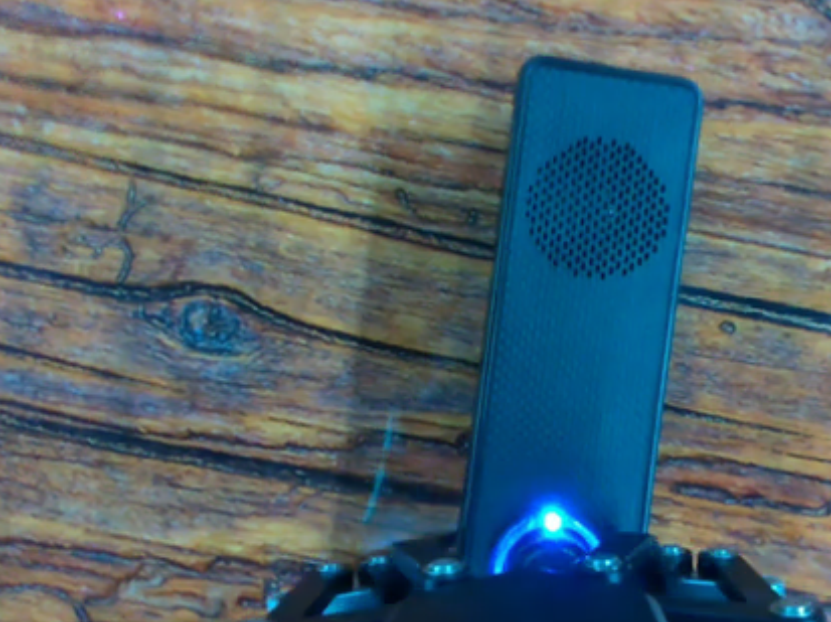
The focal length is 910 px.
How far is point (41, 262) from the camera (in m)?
0.330
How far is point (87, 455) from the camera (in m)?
0.333
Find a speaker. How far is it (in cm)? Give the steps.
Position in the image: (598, 176)
Edge pixels: (553, 526), (613, 69)
Size in the image = sqrt((613 - 553)^2 + (526 - 69)^2) = 461 px
Real size: about 14.3 cm
Depth = focal length * real size / size in the image = 910 * 14.3 / 461 = 28.2 cm
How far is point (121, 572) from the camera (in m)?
0.334
